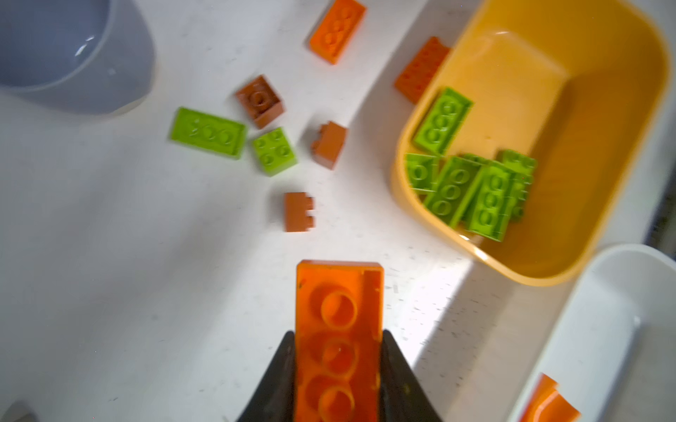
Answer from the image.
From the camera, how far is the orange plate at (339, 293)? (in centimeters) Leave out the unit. 8.3
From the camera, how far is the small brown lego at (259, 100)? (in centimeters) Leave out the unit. 22.6
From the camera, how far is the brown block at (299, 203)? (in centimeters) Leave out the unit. 20.3
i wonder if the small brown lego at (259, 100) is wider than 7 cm nope
